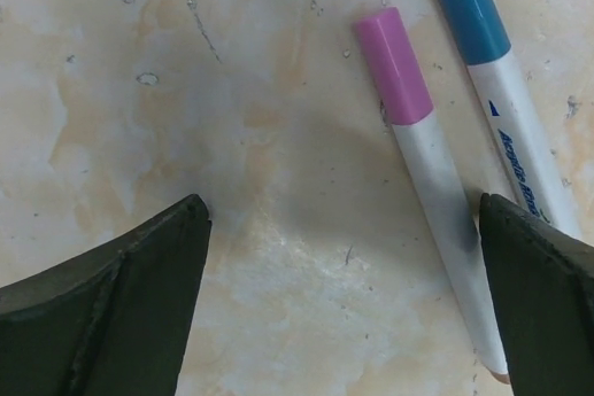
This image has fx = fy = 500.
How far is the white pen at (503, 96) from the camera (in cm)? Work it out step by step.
Physical size ≈ 1.2 cm
Edge pixels: (481, 106), (526, 88)
Size in the image = √((526 - 481)² + (106 - 88)²) = 48 px
Distance = focal length · physical size / size in the image = 500 · 1.2 / 48 = 12.5 cm
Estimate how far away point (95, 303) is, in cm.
8.2
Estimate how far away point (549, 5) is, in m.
0.134
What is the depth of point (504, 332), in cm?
12.5
